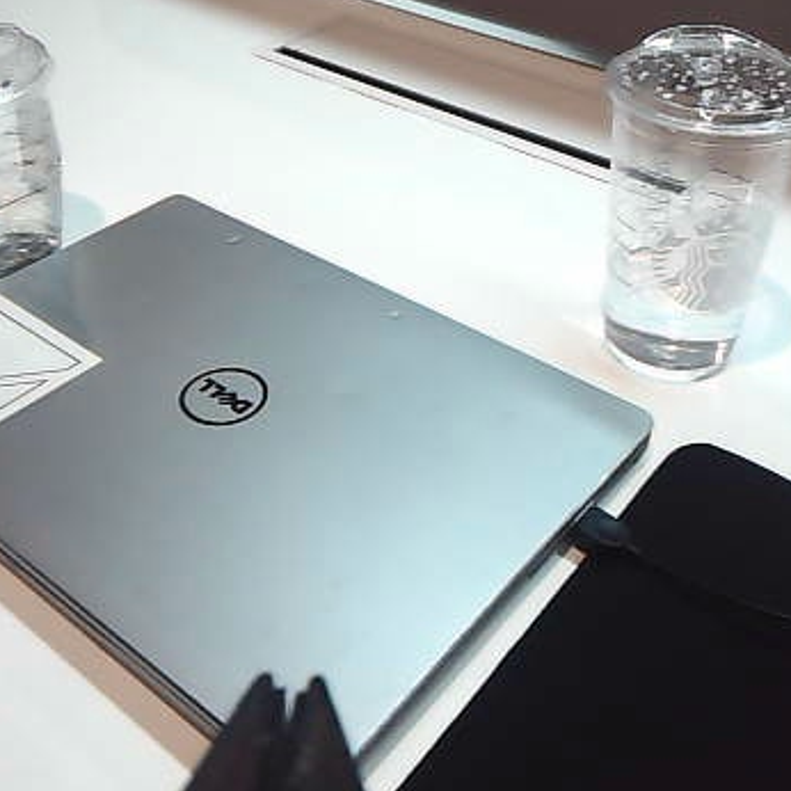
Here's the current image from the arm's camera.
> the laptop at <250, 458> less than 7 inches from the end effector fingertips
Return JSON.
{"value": false}
